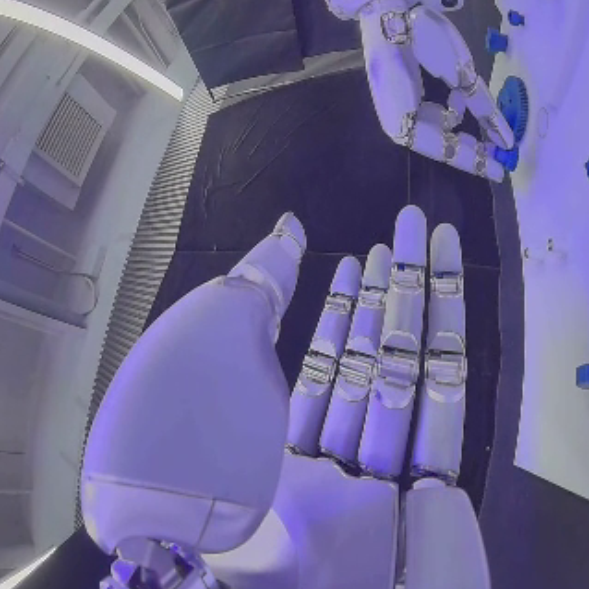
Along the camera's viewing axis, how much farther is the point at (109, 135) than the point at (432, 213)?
106.1 cm.

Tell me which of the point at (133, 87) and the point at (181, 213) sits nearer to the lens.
The point at (181, 213).

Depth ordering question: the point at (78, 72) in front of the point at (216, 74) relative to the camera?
Nope.

